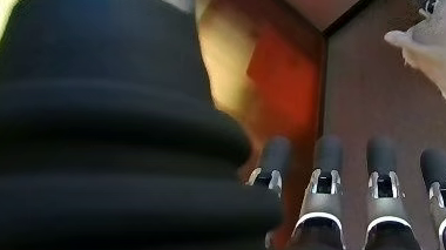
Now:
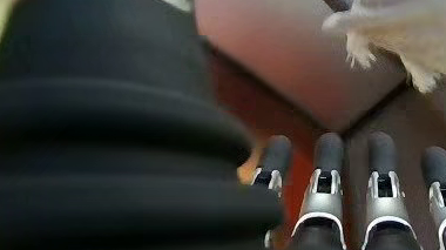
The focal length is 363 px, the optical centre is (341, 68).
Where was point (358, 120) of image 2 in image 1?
[353, 8]
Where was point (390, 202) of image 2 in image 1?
on the gripper
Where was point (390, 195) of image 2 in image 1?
on the gripper
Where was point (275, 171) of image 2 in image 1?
on the gripper
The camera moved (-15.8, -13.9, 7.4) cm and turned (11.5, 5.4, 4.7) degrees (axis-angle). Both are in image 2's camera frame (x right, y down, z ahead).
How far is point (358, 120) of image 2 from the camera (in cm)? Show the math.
In image 1: (353, 8)
Lens distortion: small
With the camera's turn undone = (353, 8) rotated by (-11.5, -5.4, -4.7) degrees = (317, 82)
Parallax in x = 317 - 358 = -41 px
Pixels from centre = 317 - 341 = -24 px
Depth = (focal length * move right - pixels from centre * move ahead) / parallax = (363 * (-15.8) - (-24) * 7.4) / (-41) = (-5735.4 - (-177.6)) / (-41) = -5557.8 / (-41) = 135.6 cm
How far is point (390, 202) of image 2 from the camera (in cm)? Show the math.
In image 1: it moves with the camera, so can't triangulate
Depth: about 12.4 cm
